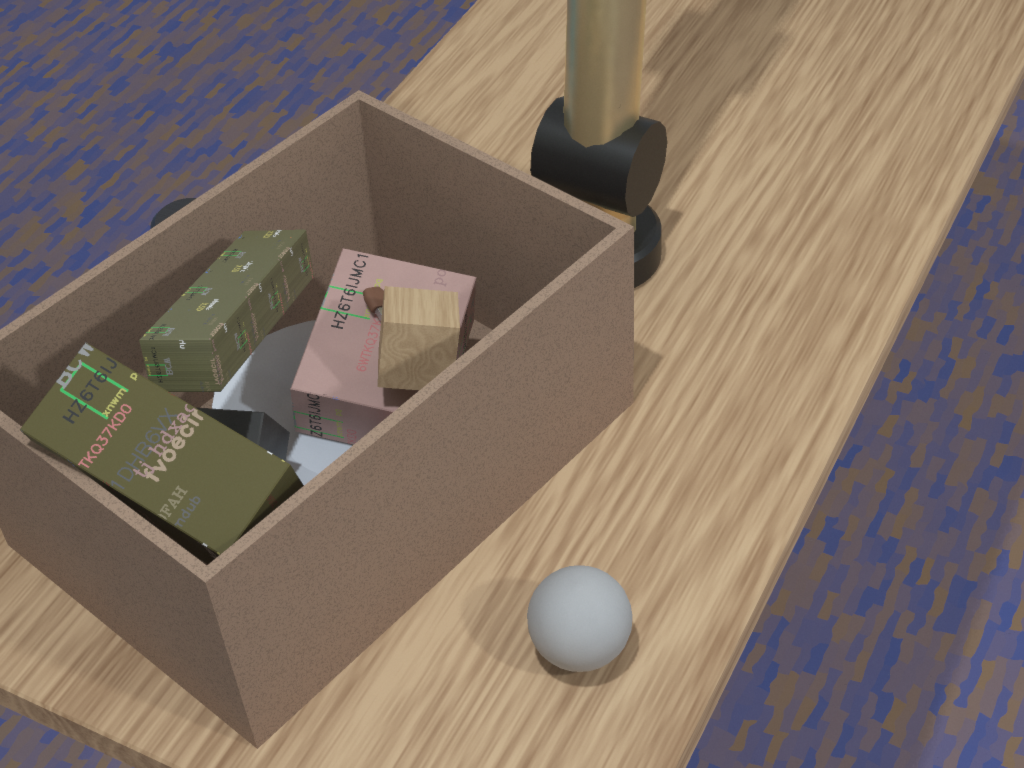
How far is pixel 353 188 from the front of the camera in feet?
4.033

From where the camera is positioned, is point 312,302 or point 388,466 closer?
point 388,466

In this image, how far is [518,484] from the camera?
110.7cm

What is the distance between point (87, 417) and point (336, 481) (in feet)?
0.501

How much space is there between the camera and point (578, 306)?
1059mm

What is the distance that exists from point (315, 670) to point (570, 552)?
7.70 inches

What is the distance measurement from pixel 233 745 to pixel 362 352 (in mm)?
281

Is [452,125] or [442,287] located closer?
[442,287]

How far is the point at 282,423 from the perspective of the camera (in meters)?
1.148

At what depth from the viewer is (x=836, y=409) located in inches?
46.19

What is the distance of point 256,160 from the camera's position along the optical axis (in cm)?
114.1

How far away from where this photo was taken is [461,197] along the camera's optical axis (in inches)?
46.09

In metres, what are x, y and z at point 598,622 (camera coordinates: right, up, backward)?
(0.053, -0.146, -0.982)

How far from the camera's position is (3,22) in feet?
11.045

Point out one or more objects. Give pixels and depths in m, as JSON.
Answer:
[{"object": "block", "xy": [416, 336], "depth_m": 1.049}]

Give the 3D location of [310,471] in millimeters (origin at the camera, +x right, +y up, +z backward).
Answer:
(-140, -61, -1113)

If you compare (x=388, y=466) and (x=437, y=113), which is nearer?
(x=388, y=466)

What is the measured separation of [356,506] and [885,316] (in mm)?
490
